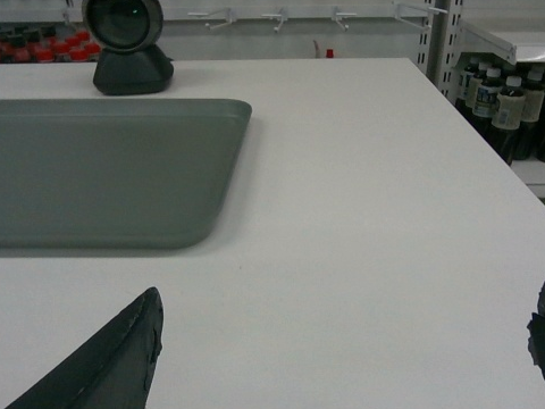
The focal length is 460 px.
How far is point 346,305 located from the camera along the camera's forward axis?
0.257m

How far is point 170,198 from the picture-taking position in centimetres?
36.8

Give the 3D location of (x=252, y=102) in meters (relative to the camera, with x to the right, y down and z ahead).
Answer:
(-0.023, -0.126, 0.564)

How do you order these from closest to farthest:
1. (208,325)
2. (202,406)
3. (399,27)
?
(202,406)
(208,325)
(399,27)

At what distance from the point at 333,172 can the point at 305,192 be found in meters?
0.044

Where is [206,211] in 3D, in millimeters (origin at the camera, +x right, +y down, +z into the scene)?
(-49, 5, 349)

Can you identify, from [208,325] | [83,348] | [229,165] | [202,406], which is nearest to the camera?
[83,348]

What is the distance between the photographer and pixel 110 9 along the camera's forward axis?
0.571 metres

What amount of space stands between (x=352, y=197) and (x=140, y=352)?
289mm

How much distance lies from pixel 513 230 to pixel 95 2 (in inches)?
20.78

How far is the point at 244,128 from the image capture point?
17.99 inches

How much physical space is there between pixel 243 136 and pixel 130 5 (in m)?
0.270

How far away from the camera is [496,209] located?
0.336 metres

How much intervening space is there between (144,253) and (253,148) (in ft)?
0.587

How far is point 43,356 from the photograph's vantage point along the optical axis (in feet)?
0.783

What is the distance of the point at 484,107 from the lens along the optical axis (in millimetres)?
1050

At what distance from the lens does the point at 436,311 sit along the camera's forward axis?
24.8cm

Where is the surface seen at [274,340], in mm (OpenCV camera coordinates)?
(1, 70, 238)

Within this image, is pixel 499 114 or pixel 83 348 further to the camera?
pixel 499 114

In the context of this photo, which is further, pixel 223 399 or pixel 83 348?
pixel 223 399

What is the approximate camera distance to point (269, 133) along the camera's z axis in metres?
0.480

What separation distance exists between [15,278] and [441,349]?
0.254 m

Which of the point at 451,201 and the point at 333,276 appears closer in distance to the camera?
the point at 333,276
